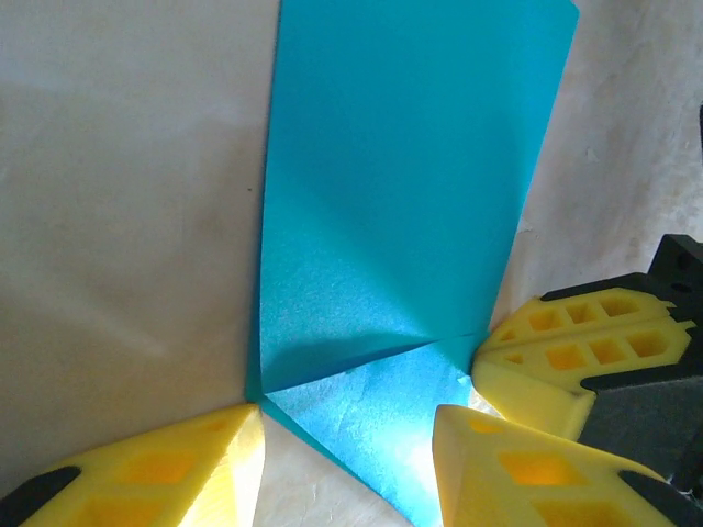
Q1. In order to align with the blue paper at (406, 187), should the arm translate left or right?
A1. Right.

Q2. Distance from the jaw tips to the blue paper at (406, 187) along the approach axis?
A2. About 3.2 centimeters.

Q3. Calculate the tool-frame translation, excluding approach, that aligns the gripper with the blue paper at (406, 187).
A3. 1.4 centimeters right, then 4.4 centimeters up.

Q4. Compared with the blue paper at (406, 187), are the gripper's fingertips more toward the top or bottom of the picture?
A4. Bottom.

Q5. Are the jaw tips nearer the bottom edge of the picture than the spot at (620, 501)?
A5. No.

